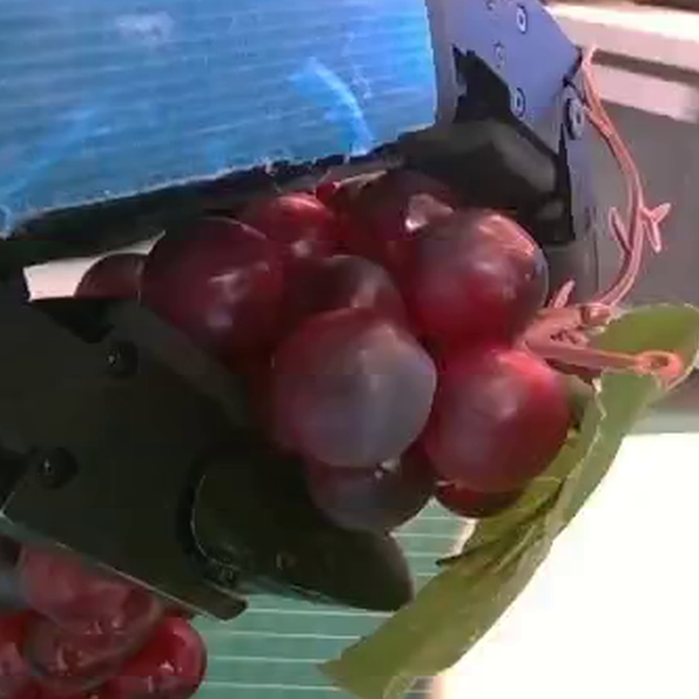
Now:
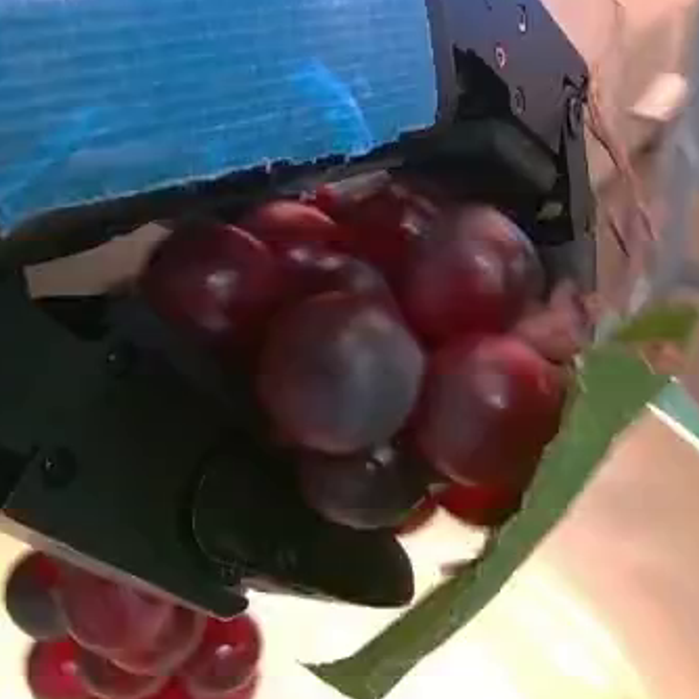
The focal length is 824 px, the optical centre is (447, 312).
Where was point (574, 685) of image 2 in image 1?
out of view
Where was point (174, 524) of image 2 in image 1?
on the gripper
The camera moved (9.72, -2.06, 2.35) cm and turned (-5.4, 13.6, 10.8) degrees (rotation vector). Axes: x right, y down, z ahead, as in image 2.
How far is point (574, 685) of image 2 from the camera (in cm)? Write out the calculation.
Same point in image 1: out of view, so can't triangulate
Depth ~ 25.4 cm
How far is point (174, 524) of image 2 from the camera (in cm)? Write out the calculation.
Same point in image 1: it moves with the camera, so can't triangulate
Depth ~ 8.6 cm
